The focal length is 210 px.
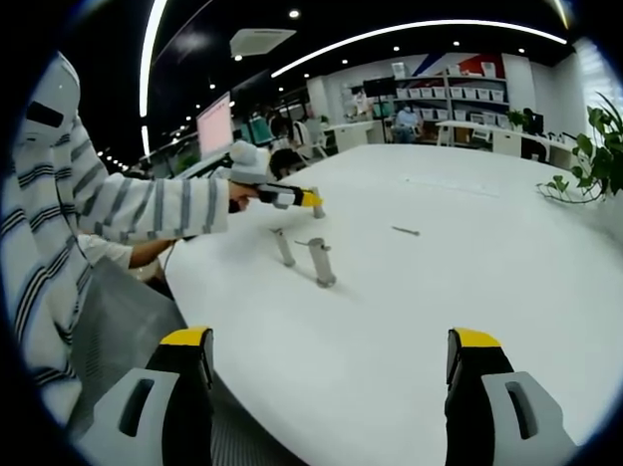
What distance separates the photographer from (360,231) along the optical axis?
0.363m

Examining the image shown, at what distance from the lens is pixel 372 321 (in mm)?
206

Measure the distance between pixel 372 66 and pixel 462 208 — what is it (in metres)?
5.783

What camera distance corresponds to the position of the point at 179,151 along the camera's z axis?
15.040 ft

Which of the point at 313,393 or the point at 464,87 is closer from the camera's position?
the point at 313,393

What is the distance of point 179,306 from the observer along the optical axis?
298mm

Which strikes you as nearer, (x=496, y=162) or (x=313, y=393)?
(x=313, y=393)

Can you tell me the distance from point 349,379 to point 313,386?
0.034m

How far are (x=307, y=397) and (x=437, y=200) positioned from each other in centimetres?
43.1

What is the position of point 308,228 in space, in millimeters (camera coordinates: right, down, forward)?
(-6, -9, 419)

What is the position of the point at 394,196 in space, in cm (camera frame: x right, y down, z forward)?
(18.8, -8.4, 45.4)

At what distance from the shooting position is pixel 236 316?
10.16 inches

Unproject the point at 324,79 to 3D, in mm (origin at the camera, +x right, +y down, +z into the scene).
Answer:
(301, -4503, 4981)

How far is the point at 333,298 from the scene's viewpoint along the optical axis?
249 millimetres

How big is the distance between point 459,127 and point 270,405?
16.895 ft

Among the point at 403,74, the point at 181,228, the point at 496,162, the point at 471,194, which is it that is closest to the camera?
the point at 181,228

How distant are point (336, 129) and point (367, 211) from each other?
3.349m

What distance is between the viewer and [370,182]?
565 mm

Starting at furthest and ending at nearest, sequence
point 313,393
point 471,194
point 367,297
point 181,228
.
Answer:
point 471,194
point 181,228
point 367,297
point 313,393

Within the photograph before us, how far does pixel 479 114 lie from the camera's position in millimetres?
2861

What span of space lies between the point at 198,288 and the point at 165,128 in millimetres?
6006

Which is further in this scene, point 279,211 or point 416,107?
point 416,107

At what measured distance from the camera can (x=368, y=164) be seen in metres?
0.735
